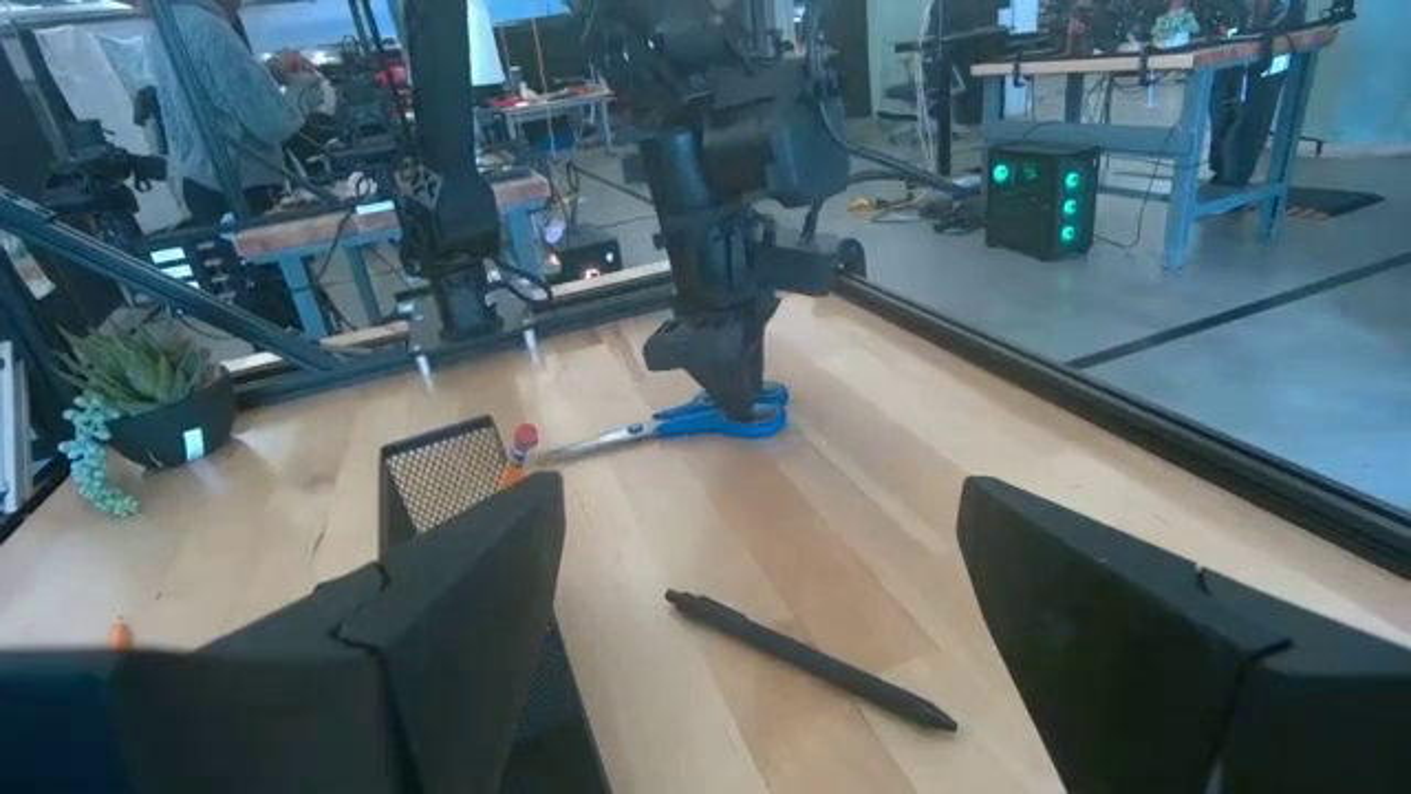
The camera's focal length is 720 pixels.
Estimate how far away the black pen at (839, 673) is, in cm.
33.1
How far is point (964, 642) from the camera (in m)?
0.313
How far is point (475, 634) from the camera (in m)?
0.071
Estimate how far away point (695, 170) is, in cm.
43.5
